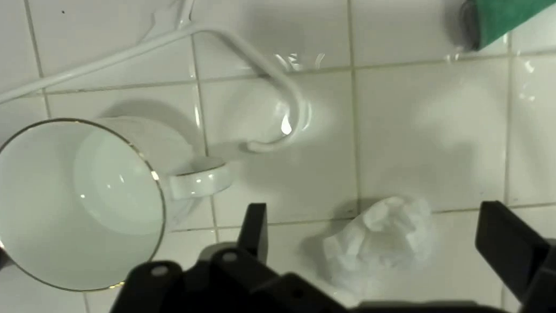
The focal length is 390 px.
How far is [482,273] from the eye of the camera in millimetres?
300

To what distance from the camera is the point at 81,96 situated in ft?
0.971

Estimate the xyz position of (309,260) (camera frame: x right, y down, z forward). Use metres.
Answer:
(0.025, 0.082, 0.307)

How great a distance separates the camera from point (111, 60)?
29.0 cm

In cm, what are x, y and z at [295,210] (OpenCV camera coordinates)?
(1.4, 4.1, 30.1)

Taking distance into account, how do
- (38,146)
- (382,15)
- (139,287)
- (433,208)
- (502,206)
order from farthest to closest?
1. (433,208)
2. (382,15)
3. (38,146)
4. (502,206)
5. (139,287)

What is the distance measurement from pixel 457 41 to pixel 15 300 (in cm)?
38.8

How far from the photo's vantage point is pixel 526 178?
28.6 centimetres

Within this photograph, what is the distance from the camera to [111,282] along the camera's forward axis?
214 millimetres

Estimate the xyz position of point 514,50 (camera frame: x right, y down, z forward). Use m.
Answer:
(0.168, -0.075, 0.271)

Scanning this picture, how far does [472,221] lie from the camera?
0.294 meters

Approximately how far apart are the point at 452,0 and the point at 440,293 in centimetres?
22.1

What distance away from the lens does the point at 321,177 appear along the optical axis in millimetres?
296

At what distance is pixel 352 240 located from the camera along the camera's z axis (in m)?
0.280

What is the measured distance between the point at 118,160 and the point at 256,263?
0.216 meters

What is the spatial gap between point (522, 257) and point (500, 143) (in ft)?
0.607

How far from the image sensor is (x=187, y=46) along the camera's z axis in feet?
0.940

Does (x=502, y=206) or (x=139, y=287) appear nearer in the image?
(x=139, y=287)

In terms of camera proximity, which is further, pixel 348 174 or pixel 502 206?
pixel 348 174

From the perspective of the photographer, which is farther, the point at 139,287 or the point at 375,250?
the point at 375,250

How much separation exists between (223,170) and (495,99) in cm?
20.3

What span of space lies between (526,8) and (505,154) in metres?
0.102

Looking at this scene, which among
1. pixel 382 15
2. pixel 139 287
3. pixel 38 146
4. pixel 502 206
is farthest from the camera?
pixel 382 15
